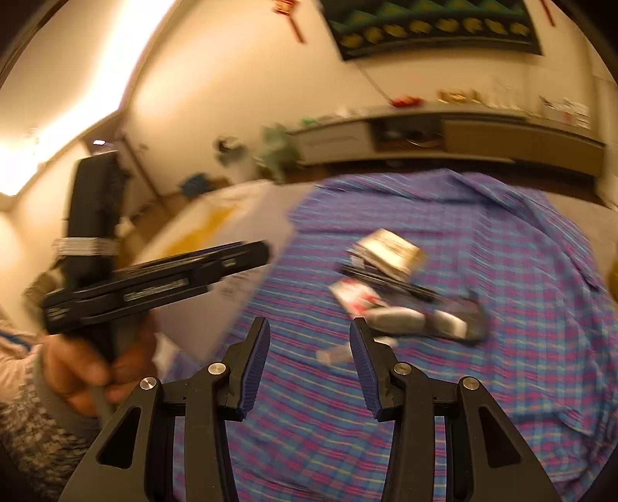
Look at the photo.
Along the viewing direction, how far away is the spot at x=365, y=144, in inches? 55.1in
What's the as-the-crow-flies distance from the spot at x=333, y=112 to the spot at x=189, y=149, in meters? 2.322m
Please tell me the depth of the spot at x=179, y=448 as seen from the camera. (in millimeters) 192mm
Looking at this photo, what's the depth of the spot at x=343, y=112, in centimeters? 147.1cm
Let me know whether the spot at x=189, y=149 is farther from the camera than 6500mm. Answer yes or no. no
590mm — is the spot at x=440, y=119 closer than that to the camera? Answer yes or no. no
